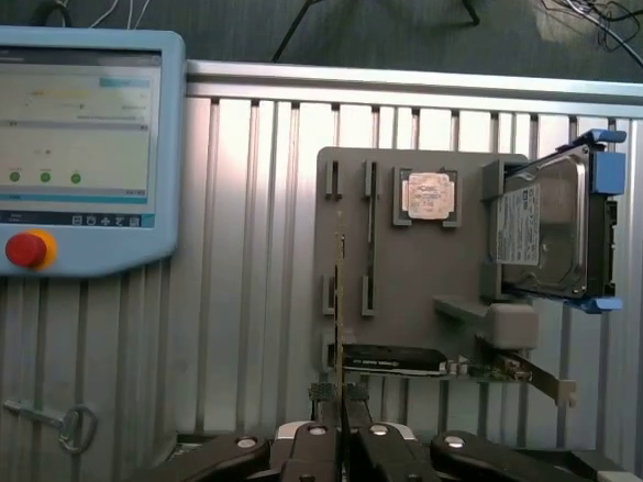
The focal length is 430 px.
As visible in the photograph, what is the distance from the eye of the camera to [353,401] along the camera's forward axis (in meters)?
0.13

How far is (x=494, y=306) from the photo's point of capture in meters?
0.29

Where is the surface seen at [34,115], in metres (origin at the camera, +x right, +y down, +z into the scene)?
(-0.264, -0.115, 0.391)

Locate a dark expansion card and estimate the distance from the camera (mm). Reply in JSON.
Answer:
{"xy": [406, 361], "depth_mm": 345}

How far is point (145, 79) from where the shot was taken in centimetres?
39.4

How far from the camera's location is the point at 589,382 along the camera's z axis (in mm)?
428

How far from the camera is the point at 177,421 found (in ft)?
1.36

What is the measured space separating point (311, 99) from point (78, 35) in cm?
22.1

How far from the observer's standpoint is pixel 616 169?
0.896 ft

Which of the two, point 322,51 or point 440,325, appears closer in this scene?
point 440,325

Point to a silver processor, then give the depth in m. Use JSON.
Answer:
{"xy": [428, 193], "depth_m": 0.409}

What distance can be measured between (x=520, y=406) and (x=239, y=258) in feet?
1.03

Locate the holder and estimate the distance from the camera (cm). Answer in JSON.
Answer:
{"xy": [417, 262], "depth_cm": 41.9}

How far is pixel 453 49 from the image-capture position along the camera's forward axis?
1.29 metres

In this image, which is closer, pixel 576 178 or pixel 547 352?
pixel 576 178

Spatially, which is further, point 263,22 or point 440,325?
point 263,22

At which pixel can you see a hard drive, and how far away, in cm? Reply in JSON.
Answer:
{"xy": [554, 224], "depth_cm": 30.6}

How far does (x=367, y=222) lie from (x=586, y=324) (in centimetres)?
24.2

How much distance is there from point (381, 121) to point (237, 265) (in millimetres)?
201

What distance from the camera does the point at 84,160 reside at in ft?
1.28

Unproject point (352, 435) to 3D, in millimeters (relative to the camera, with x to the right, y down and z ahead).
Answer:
(8, 48, 106)

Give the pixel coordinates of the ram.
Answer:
(340, 307)

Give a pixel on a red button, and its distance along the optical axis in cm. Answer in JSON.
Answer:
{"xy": [29, 249], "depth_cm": 36.1}
